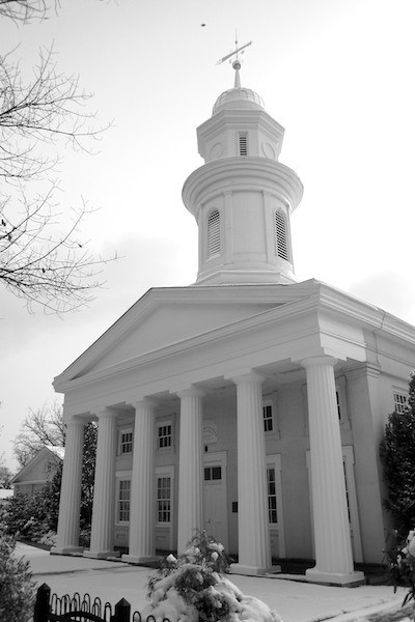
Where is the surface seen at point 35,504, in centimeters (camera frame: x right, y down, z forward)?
(-969, 1092, 3078)

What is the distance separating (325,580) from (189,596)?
270 inches

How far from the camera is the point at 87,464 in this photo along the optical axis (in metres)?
29.8

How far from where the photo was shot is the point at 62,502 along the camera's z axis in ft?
68.7

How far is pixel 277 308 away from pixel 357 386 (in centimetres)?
324

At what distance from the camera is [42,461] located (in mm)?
40344

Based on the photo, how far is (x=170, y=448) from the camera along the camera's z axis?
2088 centimetres

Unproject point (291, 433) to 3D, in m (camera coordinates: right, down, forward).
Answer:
(2.58, 3.80, 16.84)

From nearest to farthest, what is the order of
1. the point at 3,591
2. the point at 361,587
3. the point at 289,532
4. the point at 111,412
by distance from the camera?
the point at 3,591, the point at 361,587, the point at 289,532, the point at 111,412

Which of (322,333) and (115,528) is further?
(115,528)

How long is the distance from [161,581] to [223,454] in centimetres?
1251

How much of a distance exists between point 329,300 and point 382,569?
6381mm

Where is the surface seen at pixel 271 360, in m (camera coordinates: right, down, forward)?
(1.65, 1.27, 14.06)

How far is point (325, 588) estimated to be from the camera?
36.6ft

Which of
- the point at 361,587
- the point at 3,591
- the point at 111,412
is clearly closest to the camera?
the point at 3,591

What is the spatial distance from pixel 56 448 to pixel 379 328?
100 ft

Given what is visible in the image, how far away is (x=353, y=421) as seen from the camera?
14.8 meters

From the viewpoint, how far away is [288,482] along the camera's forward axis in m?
16.5

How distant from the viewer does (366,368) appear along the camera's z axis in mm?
14656

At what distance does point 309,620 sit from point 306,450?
8049mm

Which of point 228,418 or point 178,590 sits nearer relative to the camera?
point 178,590

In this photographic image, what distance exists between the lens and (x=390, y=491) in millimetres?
13398
